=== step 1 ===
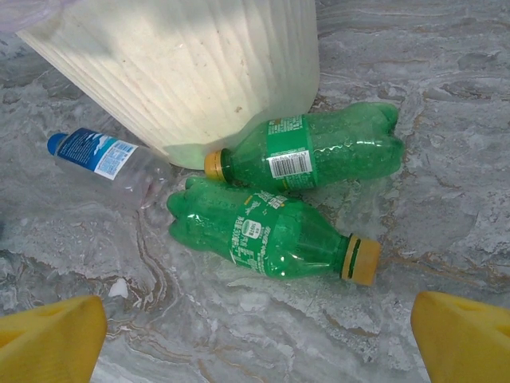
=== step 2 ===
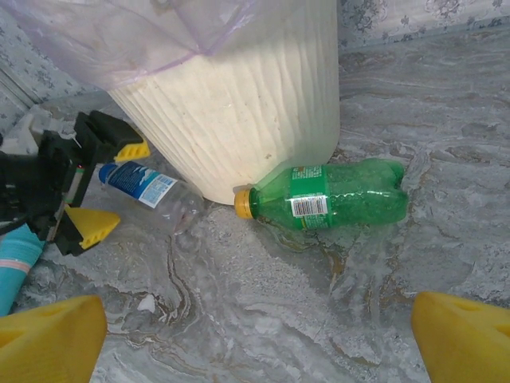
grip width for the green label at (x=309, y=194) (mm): 36
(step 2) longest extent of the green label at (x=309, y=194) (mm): 58
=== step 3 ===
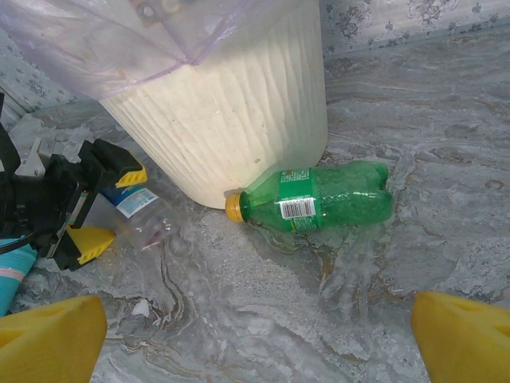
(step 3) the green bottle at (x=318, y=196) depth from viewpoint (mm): 279
